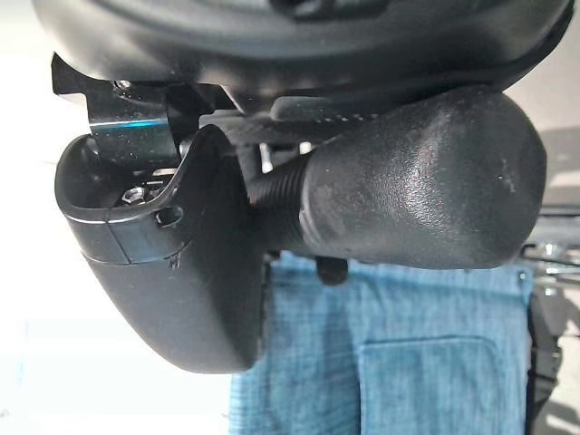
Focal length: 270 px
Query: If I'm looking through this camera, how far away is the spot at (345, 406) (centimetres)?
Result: Approximately 18.5 cm.
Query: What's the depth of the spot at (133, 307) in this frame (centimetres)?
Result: Roughly 6.7 cm from the viewpoint.
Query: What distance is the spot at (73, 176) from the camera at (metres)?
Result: Roughly 0.061 m from the viewpoint.
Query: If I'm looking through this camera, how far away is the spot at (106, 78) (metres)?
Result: 0.056 m, roughly.
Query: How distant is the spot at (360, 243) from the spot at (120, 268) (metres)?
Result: approx 0.055 m
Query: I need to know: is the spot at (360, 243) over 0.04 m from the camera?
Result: yep
